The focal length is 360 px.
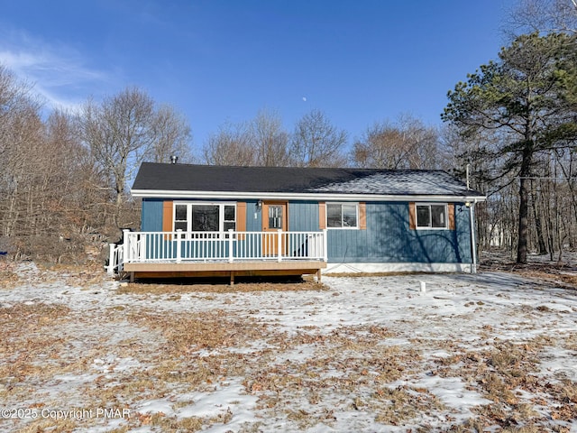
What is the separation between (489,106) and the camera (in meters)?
14.3

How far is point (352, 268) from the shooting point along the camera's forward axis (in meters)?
12.3

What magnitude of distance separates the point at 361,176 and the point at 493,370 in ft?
36.1

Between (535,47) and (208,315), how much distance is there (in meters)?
14.9

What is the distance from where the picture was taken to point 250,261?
10.3 metres

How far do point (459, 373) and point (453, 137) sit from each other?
84.6 ft

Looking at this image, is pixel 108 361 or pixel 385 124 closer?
pixel 108 361

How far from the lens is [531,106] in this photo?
1405 cm

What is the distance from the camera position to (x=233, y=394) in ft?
11.2

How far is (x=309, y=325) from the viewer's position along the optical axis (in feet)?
20.1

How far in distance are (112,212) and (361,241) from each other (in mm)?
15784

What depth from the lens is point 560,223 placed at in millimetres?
23953

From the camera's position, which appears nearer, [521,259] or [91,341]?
[91,341]

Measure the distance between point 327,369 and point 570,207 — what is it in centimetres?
2536

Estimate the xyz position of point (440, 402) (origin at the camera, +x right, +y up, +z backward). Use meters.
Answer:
(1.37, -1.68, -3.24)

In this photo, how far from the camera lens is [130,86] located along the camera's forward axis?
25984 millimetres

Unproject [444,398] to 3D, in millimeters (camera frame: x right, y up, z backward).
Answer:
(1445, -1688, -3332)

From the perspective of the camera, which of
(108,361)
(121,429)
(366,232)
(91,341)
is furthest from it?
(366,232)

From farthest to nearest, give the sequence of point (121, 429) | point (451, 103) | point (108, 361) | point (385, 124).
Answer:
1. point (385, 124)
2. point (451, 103)
3. point (108, 361)
4. point (121, 429)

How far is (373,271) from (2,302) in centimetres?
1021

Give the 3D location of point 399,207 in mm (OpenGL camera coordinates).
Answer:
(3919, 301, -12625)

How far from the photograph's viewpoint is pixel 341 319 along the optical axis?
21.4ft
